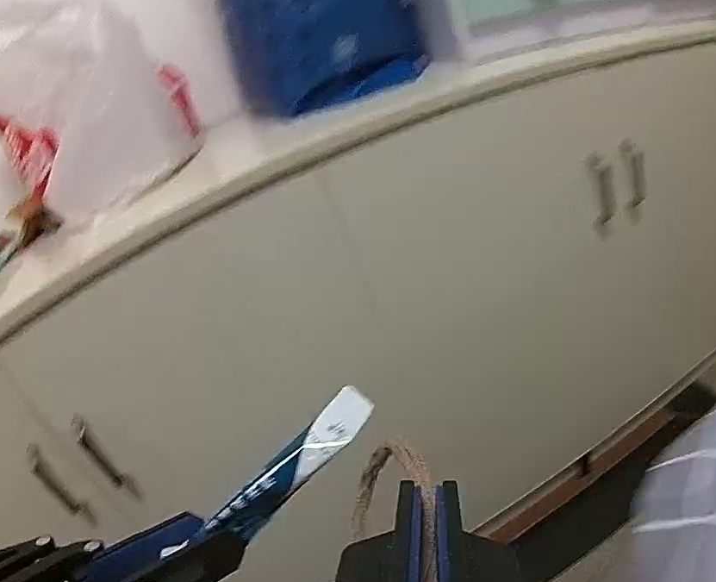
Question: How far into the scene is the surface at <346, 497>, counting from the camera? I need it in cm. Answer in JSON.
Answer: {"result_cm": 68.6}

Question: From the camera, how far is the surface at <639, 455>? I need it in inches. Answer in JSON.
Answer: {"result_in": 36.4}

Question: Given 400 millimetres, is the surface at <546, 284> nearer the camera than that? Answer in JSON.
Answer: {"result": false}

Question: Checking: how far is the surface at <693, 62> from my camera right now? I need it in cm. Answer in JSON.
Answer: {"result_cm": 64.5}

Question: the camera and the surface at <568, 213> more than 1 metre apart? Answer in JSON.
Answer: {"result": false}

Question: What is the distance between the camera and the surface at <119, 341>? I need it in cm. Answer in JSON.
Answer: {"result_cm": 49.2}

